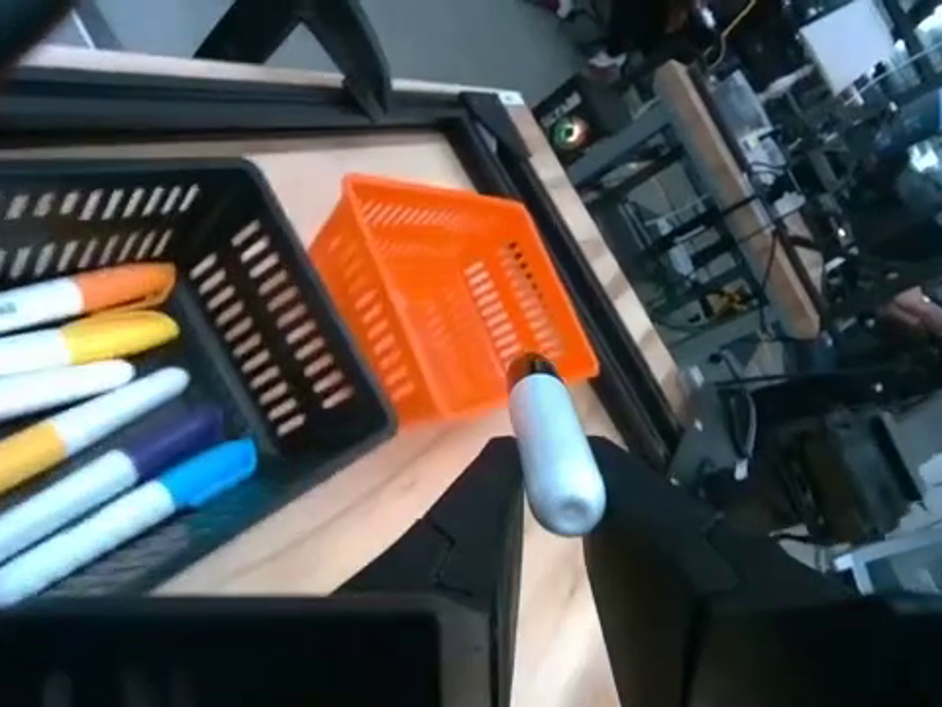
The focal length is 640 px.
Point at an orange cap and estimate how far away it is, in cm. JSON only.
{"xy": [128, 285], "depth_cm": 21.3}
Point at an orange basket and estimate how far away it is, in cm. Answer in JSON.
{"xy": [428, 256], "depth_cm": 36.6}
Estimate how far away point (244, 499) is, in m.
0.194
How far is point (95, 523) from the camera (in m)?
0.181
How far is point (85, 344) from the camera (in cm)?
19.6
